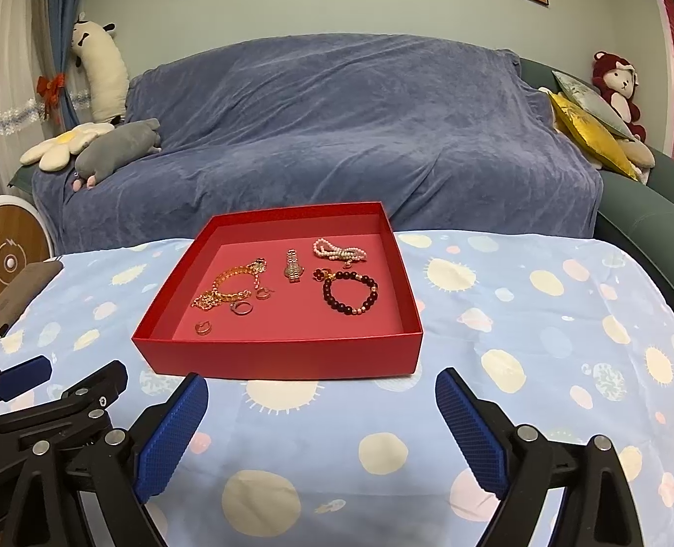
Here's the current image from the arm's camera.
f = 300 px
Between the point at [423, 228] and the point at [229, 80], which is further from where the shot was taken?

the point at [229, 80]

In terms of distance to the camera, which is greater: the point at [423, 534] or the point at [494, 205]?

the point at [494, 205]

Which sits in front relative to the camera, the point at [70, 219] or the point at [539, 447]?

the point at [539, 447]

